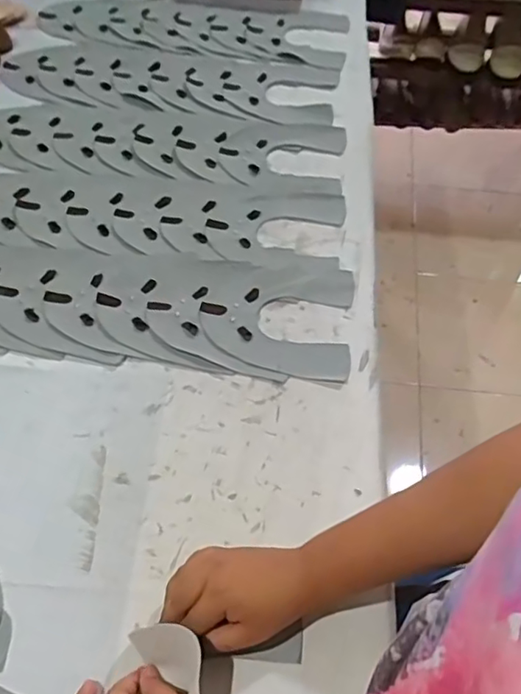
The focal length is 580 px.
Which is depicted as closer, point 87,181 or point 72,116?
point 87,181

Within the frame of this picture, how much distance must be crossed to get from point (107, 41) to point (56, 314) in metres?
0.573

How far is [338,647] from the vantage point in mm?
435

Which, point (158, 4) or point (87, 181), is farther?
point (158, 4)

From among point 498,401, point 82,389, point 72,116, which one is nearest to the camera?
point 82,389

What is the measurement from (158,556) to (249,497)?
0.096 metres

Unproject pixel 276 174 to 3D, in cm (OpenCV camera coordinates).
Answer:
(2.1, -21.7, 80.8)

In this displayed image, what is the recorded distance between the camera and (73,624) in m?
0.447

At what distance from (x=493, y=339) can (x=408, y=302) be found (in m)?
0.260

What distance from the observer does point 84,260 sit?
0.708 metres

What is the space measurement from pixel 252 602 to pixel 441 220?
167.3cm

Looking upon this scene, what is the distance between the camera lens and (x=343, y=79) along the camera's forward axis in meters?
0.949

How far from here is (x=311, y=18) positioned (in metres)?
1.051

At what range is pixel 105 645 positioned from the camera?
1.431 feet

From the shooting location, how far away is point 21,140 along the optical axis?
0.847 metres

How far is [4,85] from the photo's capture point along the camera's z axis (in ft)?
3.065

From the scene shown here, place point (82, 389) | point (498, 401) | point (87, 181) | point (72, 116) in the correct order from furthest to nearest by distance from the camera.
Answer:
point (498, 401) → point (72, 116) → point (87, 181) → point (82, 389)

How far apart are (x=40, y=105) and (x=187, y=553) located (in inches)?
28.23

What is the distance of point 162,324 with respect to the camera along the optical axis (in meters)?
0.645

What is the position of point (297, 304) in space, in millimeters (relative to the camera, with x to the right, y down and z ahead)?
(42, -40, 666)

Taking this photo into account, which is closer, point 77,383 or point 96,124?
point 77,383

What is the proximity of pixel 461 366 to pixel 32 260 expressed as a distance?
1212 millimetres

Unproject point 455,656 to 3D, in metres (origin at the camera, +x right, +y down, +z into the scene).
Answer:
(0.084, 0.134, 0.233)
